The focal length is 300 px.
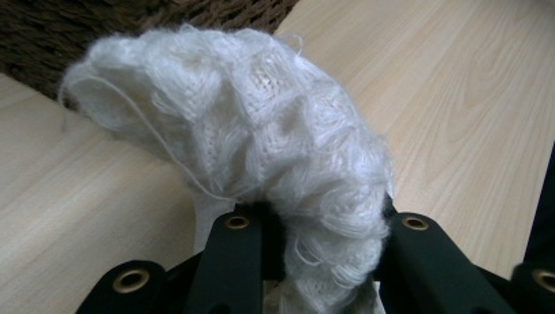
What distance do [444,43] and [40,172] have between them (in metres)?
0.293

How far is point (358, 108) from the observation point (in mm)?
194

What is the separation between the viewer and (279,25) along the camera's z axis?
0.692 ft

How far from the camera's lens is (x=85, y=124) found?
0.501 feet

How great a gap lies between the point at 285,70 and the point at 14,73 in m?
0.160

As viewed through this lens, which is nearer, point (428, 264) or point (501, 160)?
point (428, 264)

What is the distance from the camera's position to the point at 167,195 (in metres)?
0.145

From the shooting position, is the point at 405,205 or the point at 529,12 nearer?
the point at 405,205

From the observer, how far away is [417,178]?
17.9 cm

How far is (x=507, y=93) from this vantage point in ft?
0.768

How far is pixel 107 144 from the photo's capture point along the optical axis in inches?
5.92

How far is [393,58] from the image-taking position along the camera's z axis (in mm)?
224

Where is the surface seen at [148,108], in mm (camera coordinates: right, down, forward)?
(-29, -11, 67)

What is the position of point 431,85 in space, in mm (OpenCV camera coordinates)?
(115, -54, 219)

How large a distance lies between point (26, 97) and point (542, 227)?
418mm

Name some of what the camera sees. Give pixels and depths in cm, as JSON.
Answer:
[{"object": "white knit cloth", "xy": [265, 142], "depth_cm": 6.7}]

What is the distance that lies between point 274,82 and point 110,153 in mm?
117
